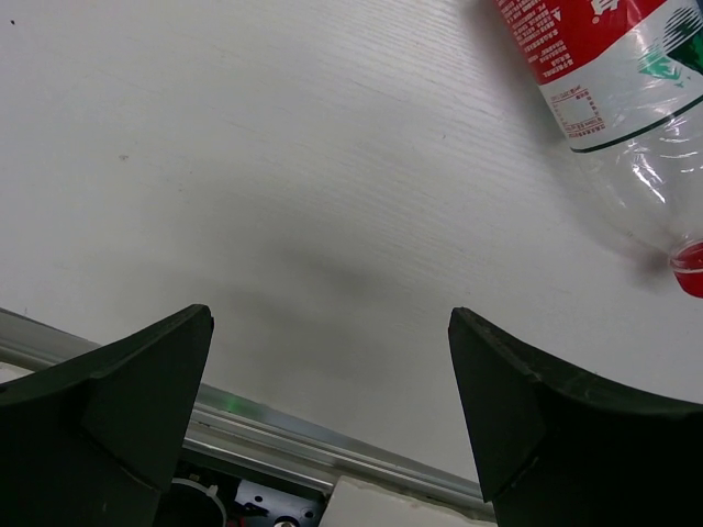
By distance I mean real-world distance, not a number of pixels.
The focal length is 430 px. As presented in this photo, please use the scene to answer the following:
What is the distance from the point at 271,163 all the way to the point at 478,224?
125 millimetres

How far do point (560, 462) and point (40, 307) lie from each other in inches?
13.07

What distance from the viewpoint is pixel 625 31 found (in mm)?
162

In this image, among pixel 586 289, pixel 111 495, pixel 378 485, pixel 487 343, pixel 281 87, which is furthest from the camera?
pixel 378 485

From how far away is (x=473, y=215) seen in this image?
24.9 cm

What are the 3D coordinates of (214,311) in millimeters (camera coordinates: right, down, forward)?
(-84, 29, 283)

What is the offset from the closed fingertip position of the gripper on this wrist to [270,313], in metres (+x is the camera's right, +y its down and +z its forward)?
(-0.042, 0.013, 0.131)

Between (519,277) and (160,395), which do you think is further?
(519,277)

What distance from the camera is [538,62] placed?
0.189 meters

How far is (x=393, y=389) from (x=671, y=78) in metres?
0.220

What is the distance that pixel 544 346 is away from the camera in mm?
271

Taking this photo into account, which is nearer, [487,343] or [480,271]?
[487,343]

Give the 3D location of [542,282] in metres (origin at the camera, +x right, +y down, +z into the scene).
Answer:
(0.119, 0.009, 0.258)

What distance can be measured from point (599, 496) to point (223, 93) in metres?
0.242

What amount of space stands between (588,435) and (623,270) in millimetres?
227

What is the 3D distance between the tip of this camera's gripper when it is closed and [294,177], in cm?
12.5

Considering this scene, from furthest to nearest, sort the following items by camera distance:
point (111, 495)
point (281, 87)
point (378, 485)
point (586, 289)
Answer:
point (378, 485)
point (586, 289)
point (281, 87)
point (111, 495)

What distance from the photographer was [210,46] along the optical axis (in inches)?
9.12

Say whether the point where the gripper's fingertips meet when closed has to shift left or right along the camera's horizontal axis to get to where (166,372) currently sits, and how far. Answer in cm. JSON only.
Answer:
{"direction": "left", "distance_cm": 4.2}

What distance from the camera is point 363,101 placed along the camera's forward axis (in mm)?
234

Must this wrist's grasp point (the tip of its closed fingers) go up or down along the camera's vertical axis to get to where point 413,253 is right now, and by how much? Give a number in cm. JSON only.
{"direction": "up", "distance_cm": 2.5}

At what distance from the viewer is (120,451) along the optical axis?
0.092 meters

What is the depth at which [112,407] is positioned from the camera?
0.089 m

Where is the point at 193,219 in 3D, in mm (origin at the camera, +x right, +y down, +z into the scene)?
(-92, -30, 264)

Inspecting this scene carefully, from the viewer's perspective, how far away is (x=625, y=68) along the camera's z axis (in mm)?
167

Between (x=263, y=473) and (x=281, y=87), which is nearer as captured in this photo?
(x=281, y=87)

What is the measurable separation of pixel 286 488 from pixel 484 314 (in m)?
0.198
